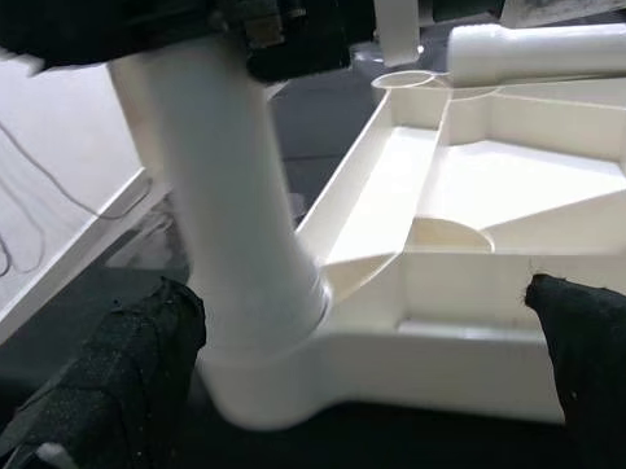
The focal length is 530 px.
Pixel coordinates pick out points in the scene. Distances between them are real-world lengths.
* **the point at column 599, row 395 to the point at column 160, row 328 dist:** 6.8 centimetres
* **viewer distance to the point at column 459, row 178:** 35.4 centimetres
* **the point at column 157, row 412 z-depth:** 7.7 centimetres
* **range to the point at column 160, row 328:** 8.3 centimetres
